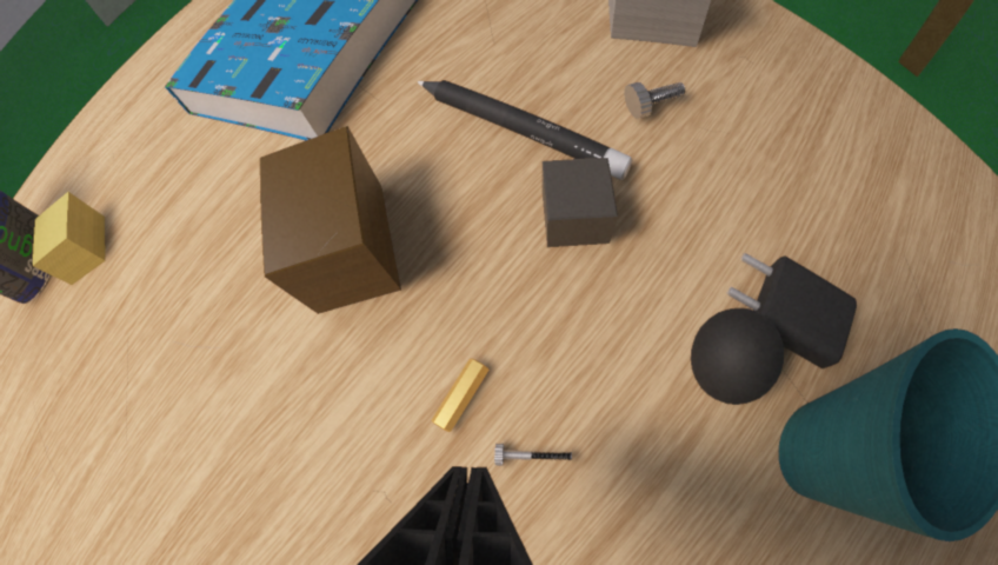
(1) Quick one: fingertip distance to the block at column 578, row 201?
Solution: Around 126 mm
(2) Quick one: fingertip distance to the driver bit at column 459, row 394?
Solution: Around 79 mm
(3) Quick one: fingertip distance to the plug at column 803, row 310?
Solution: Around 162 mm
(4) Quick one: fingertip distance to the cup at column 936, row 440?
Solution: Around 176 mm
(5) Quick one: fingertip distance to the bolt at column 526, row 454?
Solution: Around 73 mm
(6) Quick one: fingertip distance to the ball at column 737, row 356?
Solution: Around 109 mm
